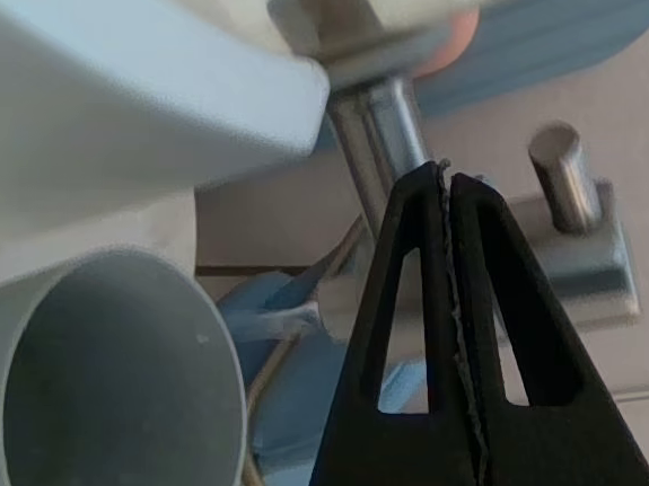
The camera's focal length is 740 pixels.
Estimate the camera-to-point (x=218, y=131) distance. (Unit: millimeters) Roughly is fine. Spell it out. eighty-seven millimetres
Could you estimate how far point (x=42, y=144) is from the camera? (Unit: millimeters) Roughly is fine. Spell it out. ninety-one millimetres
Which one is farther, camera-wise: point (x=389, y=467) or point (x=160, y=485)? point (x=160, y=485)
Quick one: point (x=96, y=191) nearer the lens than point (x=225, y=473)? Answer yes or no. yes
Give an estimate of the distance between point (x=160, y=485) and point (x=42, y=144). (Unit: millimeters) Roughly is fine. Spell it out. one hundred thirty-two millimetres
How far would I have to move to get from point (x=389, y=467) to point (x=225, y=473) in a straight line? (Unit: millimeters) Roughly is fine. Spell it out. one hundred twenty-five millimetres
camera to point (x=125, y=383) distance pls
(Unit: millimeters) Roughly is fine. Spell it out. two hundred thirteen millimetres
